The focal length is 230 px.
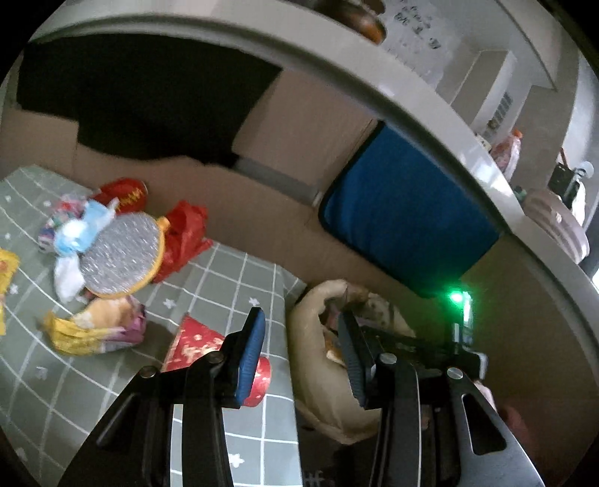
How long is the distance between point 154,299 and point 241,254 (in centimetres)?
15.8

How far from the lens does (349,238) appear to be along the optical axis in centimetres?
34.4

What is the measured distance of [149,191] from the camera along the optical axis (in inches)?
11.17

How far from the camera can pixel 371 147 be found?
10.41 inches

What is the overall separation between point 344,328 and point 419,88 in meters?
0.283

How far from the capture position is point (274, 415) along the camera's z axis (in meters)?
0.181

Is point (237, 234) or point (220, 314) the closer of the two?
point (220, 314)

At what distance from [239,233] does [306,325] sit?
0.166 meters

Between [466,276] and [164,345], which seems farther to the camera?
[466,276]

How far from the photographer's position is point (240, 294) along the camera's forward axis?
286 millimetres

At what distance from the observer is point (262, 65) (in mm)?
199

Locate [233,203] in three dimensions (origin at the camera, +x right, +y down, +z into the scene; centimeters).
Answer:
(-9.4, -7.0, 31.0)

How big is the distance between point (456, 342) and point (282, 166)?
29.4 cm

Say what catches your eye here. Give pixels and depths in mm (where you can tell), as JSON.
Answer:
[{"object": "yellow wrapper", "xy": [97, 330]}, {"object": "grey checked mat", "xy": [224, 277], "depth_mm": 293}, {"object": "cream trash bag", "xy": [321, 393], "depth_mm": 227}, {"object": "blue cushion", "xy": [407, 221], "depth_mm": 331}, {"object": "red plastic bag", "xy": [185, 235], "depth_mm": 218}, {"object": "tipped red paper cup", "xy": [193, 342], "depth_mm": 147}]

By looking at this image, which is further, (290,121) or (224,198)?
(224,198)

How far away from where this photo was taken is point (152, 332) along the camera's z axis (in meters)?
0.182

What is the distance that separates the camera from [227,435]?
0.144 m

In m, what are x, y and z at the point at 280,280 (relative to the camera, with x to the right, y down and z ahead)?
(-0.029, 0.042, 0.348)
